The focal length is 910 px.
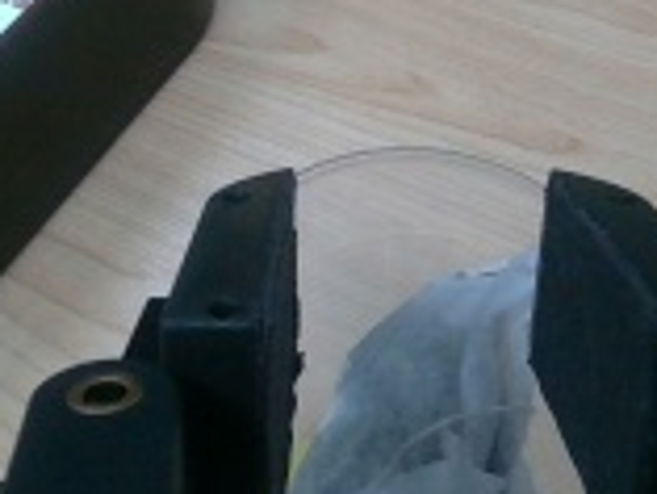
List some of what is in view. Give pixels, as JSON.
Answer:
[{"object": "clear glass cup", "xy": [428, 337]}]

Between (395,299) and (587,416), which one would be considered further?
(395,299)

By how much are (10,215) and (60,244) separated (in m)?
0.019

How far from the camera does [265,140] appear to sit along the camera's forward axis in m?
0.263

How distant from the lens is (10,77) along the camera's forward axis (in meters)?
0.206

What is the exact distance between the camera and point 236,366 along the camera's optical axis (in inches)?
3.01

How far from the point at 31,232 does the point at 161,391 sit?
183 millimetres

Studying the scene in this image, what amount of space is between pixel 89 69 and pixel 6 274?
0.058 m

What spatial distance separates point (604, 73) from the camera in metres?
0.275

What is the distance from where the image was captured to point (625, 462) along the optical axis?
8.1 centimetres

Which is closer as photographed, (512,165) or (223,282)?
(223,282)

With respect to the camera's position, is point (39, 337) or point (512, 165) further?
point (512, 165)

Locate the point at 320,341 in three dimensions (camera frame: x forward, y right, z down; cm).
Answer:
(22.8, -0.2, 2.3)

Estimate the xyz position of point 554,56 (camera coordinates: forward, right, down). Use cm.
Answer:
(27.9, 7.0, -5.9)

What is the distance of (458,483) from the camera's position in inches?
5.57

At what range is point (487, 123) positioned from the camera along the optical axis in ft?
0.872

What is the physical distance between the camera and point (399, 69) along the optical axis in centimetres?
27.7
